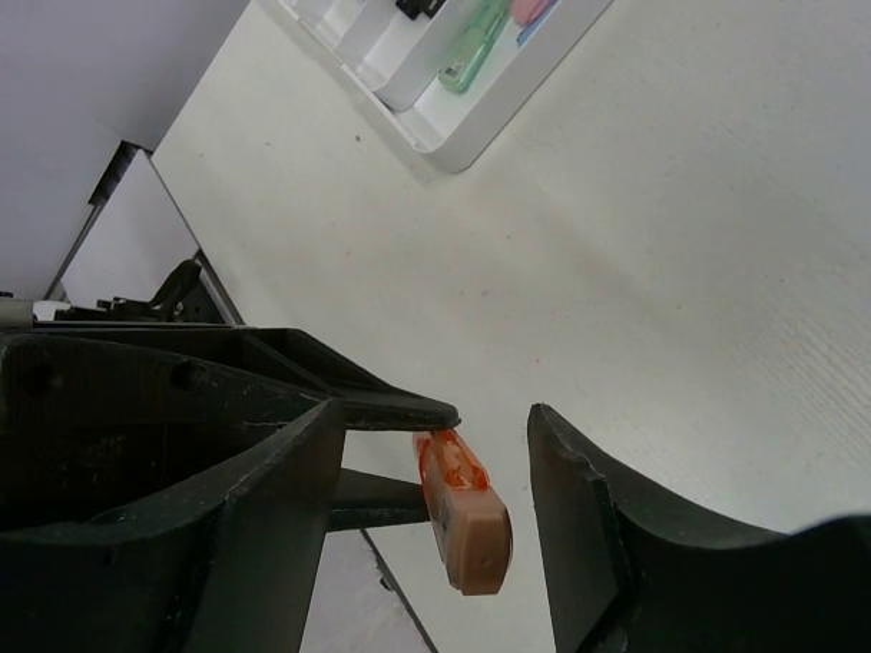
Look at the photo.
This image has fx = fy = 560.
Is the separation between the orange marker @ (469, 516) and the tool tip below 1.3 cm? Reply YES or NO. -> NO
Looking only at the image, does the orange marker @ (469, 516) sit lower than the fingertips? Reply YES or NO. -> YES.
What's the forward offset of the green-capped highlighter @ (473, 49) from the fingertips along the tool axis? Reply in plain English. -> Estimated 37 cm.
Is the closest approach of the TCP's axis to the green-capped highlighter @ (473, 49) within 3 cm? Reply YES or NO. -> NO
